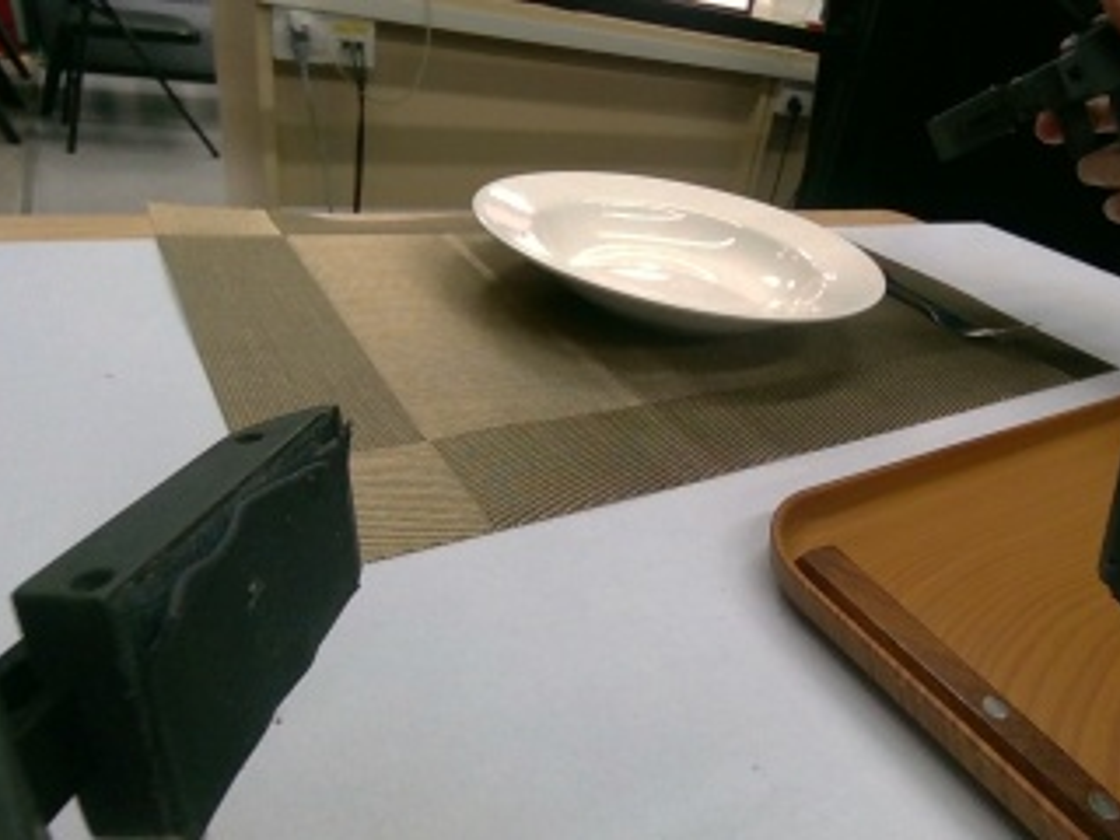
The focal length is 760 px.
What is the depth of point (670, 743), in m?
0.171
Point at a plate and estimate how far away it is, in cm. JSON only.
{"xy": [687, 253], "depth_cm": 45.2}
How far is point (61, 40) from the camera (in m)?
2.712
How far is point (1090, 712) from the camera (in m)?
0.199
